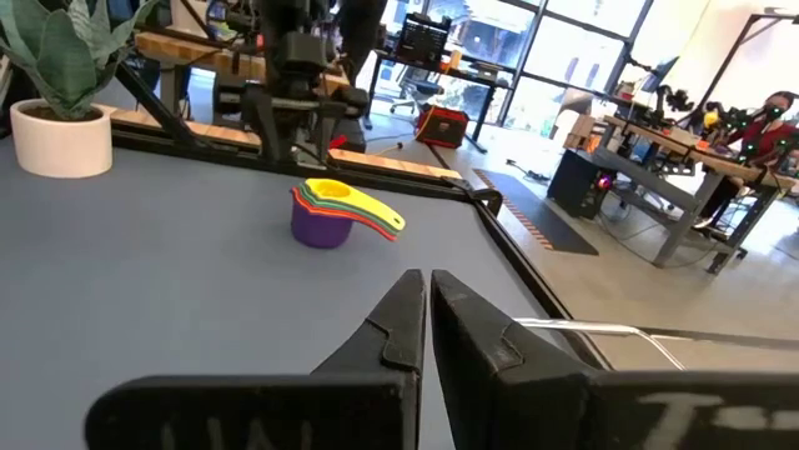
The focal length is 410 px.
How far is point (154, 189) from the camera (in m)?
0.543
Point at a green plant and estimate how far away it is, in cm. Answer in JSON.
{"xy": [63, 45], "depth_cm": 44.6}
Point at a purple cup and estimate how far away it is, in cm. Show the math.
Location: (320, 231)
Edge pixels: (292, 218), (346, 238)
Apparent span = √((346 − 292)² + (238 − 218)²) = 58 px
Actual span ≈ 7.2 cm
Depth = focal length × actual span / apparent span = 410 × 7.2 / 58 = 50.9 cm
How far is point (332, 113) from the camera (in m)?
0.500
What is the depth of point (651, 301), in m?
2.461
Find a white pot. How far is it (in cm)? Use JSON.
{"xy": [63, 148], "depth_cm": 49.4}
